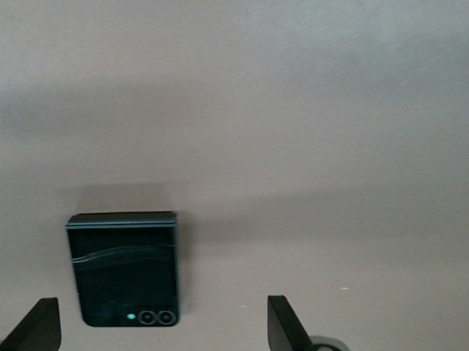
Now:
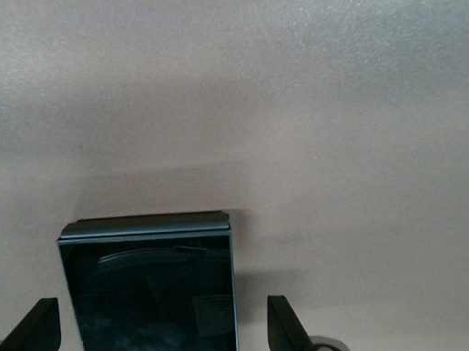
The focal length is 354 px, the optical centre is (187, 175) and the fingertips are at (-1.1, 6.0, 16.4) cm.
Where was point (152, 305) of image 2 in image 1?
[125, 270]
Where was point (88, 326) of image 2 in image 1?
[83, 283]
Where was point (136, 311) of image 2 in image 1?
[114, 274]
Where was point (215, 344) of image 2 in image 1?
[165, 297]
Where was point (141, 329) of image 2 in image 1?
[117, 286]
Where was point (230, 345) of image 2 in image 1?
[175, 298]
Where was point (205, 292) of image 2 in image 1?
[160, 261]
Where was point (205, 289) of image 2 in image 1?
[159, 260]
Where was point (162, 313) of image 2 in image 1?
[132, 276]
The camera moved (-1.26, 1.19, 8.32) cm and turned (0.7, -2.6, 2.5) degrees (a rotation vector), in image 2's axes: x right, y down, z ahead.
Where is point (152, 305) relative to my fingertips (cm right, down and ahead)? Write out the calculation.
In image 1: (125, 270)
Lens distortion: small
With the camera's turn undone = (125, 270) rotated by (-0.7, 2.6, -2.5) degrees = (146, 276)
Shift in y = 276 - 305 = -29 px
Pixels from centre = 276 - 175 = 101 px
Depth = (focal length × move down - pixels from centre × move ahead) / shift = (354 × 1.19 - 101 × 8.32) / (-29) = (421.26 - 840.32) / (-29) = -419.06 / (-29) = 14.5 cm
Right of the camera = (x - centre x) × depth / focal length = (152 - 187) × 14.5 / 354 = -1.4 cm
Down from the camera = (y - centre y) × depth / focal length = (305 - 175) × 14.5 / 354 = 5.3 cm
From the fingertips = (right, down, depth) - fingertips = (-1.4, 5.3, 14.5) - (-1.1, 6.0, 16.4) = (-0.3, -0.7, -1.9) cm
Between the fingers? yes
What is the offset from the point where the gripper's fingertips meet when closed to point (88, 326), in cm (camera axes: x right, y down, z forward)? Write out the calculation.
In image 1: (83, 283)
Lens distortion: small
With the camera's turn undone = (83, 283) rotated by (-0.7, 2.6, -2.5) degrees = (105, 290)
Shift in y = 290 - 326 = -36 px
Pixels from centre = 290 - 175 = 115 px
Depth = (focal length × move down - pixels from centre × move ahead) / shift = (354 × 1.19 - 115 × 8.32) / (-36) = (421.26 - 956.8) / (-36) = -535.54 / (-36) = 14.9 cm
Right of the camera = (x - centre x) × depth / focal length = (88 - 187) × 14.9 / 354 = -4.2 cm
Down from the camera = (y - centre y) × depth / focal length = (326 - 175) × 14.9 / 354 = 6.4 cm
From the fingertips = (right, down, depth) - fingertips = (-4.2, 6.4, 14.9) - (-1.1, 6.0, 16.4) = (-3.1, 0.4, -1.5) cm
Between the fingers? maybe
